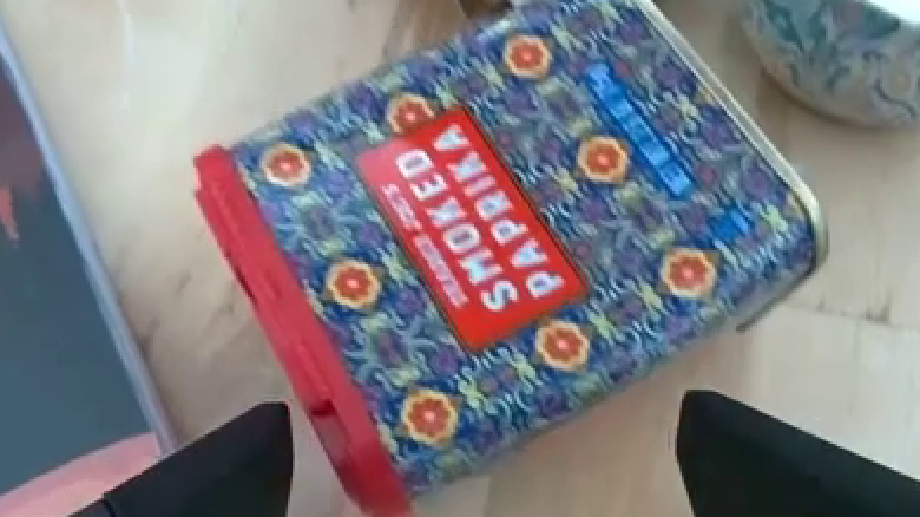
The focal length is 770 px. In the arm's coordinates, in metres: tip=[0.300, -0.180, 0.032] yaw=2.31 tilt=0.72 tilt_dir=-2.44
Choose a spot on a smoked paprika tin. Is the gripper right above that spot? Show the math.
Smoked paprika tin: pixel (517, 213)
Spot straight below the gripper: (482, 435)
Gap right in the image ≈ 0.006 m
Gap up in the image ≈ 0.034 m
Image right, in the arm's axes = (cos(yaw), sin(yaw)) = (cos(2.31), sin(2.31)) = (-0.674, 0.739)
Image up, in the arm's axes = (-sin(yaw), cos(yaw)) = (-0.739, -0.674)
Move = gap right × image right + gap up × image up = 0.006 × (-0.674, 0.739) + 0.034 × (-0.739, -0.674) = (-0.029, -0.018) m
Goal = tip + move = (0.300, -0.180) + (-0.029, -0.018) = (0.271, -0.198) m
Distance to move = √((-0.029)² + (-0.018)²) = 0.034 m
Lined up (within 0.02 m)? 0.034 ≥ 0.02, so no
